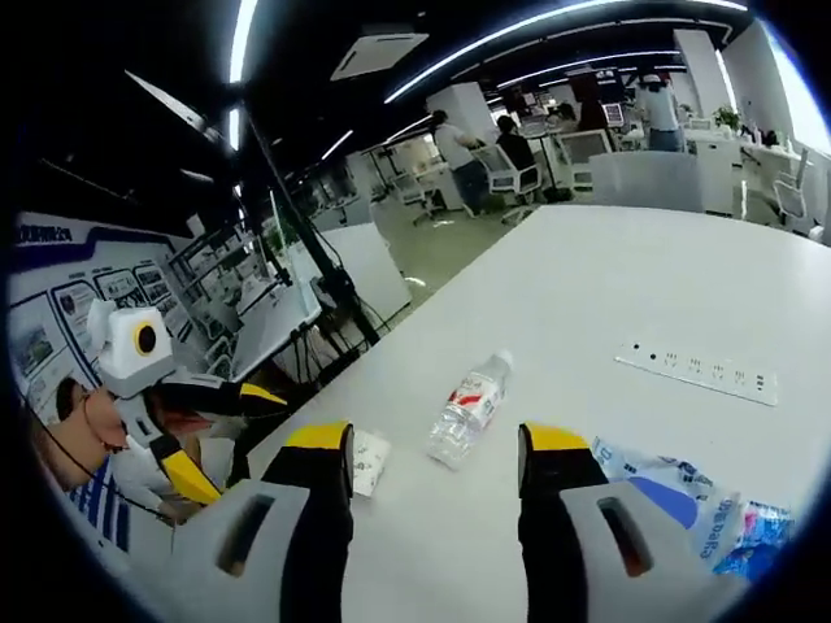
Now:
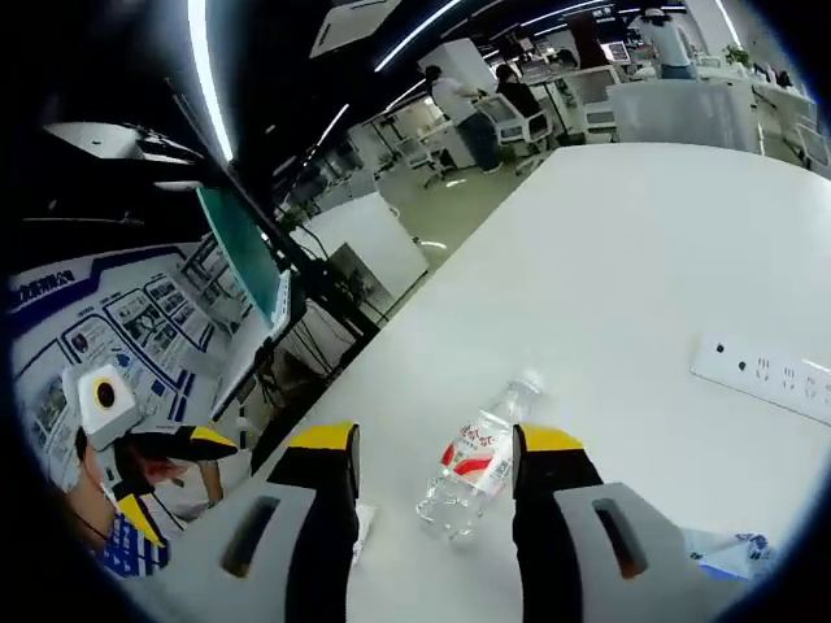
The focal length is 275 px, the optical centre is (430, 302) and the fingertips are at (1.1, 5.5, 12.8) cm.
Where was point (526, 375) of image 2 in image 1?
[502, 353]
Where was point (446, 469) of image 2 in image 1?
[452, 403]
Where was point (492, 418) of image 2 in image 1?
[480, 375]
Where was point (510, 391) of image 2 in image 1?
[491, 365]
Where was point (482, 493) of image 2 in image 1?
[476, 420]
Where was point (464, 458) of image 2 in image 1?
[463, 396]
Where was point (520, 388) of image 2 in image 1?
[498, 362]
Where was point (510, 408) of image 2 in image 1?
[492, 370]
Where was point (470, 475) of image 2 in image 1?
[468, 405]
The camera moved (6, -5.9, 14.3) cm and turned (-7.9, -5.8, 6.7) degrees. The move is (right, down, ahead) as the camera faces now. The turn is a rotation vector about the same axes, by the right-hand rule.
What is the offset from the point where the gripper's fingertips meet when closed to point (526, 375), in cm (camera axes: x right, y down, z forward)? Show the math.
Same point in image 1: (502, 353)
Lens distortion: small
With the camera's turn undone = (502, 353) rotated by (7.9, 5.8, -6.7) degrees = (535, 305)
Parallax in y = 305 - 375 = -70 px
Pixels from centre = 305 - 302 = 3 px
Depth = (focal length * move down - pixels from centre * move ahead) / parallax = (275 * (-5.9) - 3 * 14.3) / (-70) = (-1622.5 - 42.9) / (-70) = -1665.4 / (-70) = 23.8 cm
Right of the camera: about 8.9 cm
Down from the camera: about 6.8 cm
From the fingertips = (right, down, depth) - fingertips = (8.9, 6.8, 23.8) - (1.1, 5.5, 12.8) = (7.8, 1.3, 11.0) cm
Is that point where the fingertips would close? no
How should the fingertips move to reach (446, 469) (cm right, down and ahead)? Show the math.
Same point in image 1: (452, 403)
Lens distortion: too large to triangulate
Depth by eye: about 19.1 cm
Right of the camera: about 1.2 cm
Down from the camera: about 13.4 cm
From the fingertips = (right, down, depth) - fingertips = (1.2, 13.4, 19.1) - (1.1, 5.5, 12.8) = (0.1, 7.9, 6.3) cm
Is that point where the fingertips would close? no
